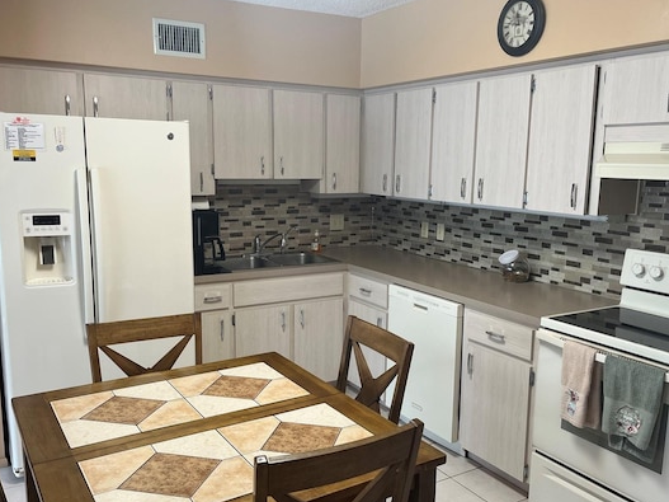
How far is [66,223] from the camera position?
286 cm

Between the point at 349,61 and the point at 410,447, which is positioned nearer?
the point at 410,447

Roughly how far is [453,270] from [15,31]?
106 inches

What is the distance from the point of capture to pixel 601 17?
2614mm

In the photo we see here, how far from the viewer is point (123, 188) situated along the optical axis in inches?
117

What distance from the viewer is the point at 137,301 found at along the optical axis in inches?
120

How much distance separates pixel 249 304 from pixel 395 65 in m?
1.73

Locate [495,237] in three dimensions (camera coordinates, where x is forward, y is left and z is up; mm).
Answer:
(3633, -958, 82)

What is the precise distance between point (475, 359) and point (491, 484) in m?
0.61

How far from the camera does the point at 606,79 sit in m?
2.65

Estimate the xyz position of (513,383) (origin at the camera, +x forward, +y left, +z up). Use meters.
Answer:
(2.78, -0.82, -0.60)

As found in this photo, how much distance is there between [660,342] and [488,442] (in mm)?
1047

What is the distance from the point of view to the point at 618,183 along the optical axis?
108 inches

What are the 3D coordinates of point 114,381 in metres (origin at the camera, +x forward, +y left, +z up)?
(2.13, 0.76, -0.45)

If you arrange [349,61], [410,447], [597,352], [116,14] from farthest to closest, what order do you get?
1. [349,61]
2. [116,14]
3. [597,352]
4. [410,447]

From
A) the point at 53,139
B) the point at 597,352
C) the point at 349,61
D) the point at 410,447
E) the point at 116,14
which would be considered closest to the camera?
the point at 410,447

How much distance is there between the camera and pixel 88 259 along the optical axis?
2894mm

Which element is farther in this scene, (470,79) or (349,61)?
(349,61)

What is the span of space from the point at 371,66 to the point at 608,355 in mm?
2551

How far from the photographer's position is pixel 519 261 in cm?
337

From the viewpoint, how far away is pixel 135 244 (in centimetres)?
302

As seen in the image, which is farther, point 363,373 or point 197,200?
point 197,200

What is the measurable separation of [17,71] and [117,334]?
67.4 inches
